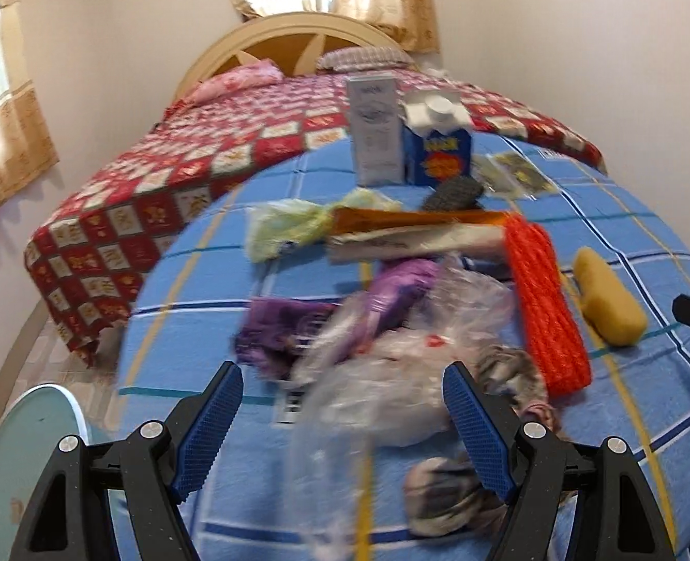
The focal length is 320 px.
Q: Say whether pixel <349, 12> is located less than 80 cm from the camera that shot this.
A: no
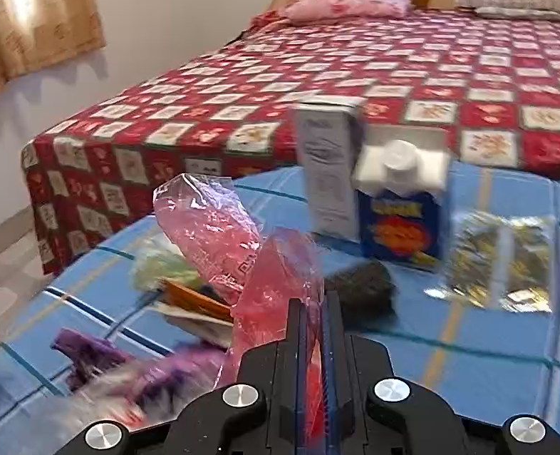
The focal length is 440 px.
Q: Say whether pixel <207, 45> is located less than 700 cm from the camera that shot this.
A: yes
